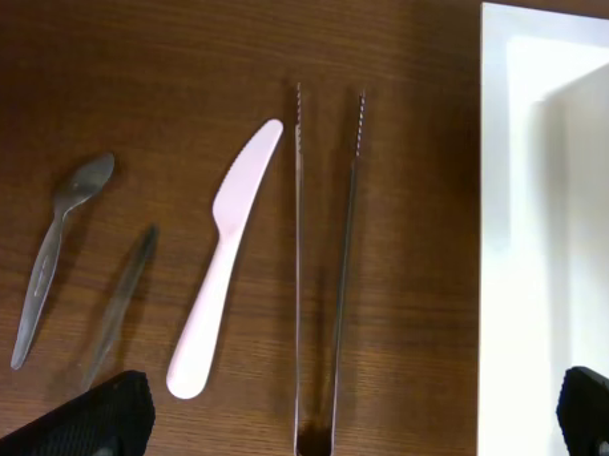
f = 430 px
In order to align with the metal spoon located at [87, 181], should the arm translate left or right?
Confirmed: left.
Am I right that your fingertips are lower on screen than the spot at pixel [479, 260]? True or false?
True.
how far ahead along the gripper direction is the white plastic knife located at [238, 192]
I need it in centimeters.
Approximately 17.8 cm.
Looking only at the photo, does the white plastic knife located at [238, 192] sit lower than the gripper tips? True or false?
False.
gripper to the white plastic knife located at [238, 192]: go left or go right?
left
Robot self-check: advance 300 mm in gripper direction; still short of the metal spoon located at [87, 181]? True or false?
False.
